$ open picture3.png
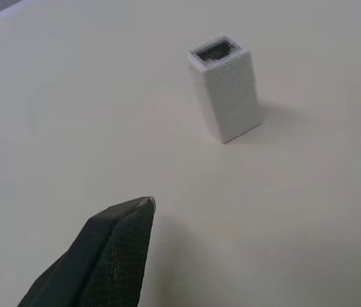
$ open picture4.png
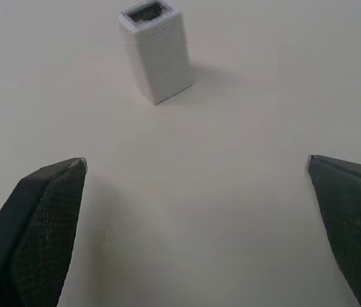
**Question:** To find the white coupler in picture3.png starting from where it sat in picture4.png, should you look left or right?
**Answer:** right

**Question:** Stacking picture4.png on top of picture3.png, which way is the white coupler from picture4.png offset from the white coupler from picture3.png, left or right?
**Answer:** left

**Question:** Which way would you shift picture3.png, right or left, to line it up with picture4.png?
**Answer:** left

